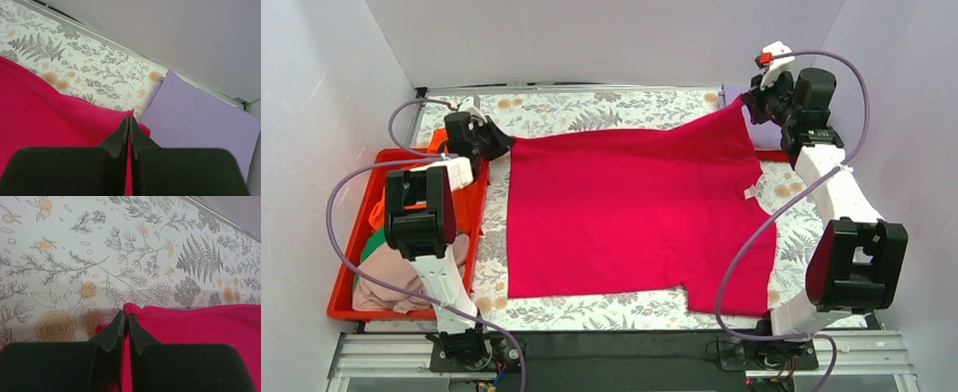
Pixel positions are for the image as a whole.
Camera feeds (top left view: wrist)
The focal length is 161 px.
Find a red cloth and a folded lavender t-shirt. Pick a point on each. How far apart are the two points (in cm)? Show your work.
Red cloth: at (49, 106), depth ~ 34.4 cm
Folded lavender t-shirt: at (195, 118), depth ~ 36.5 cm
Offset across the image ~ 32.7 cm
Depth offset = 36.5 - 34.4 = 2.1 cm
Distance = sqrt(offset across the image**2 + depth offset**2) = sqrt(32.7**2 + 2.1**2) = 32.8 cm
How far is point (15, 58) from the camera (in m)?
0.43
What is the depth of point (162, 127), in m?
0.34
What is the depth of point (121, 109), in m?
0.41
